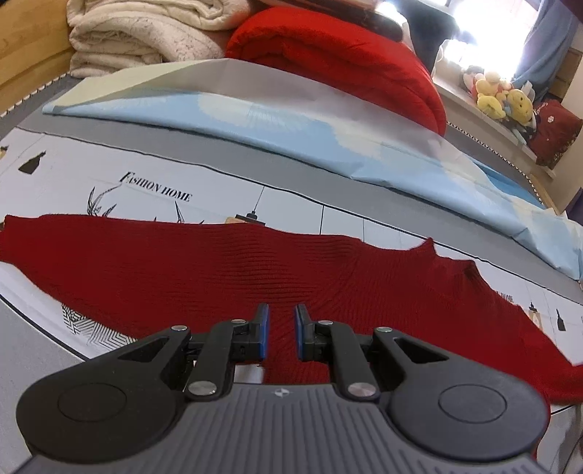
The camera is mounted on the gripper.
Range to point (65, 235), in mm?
~275 millimeters
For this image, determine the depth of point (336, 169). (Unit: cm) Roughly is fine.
~48 centimeters
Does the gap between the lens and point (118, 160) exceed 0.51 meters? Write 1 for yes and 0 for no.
0
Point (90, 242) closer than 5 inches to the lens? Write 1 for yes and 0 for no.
0
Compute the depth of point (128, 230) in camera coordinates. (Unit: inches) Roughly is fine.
~12 inches
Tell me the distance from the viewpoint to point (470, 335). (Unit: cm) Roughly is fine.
~31 centimeters
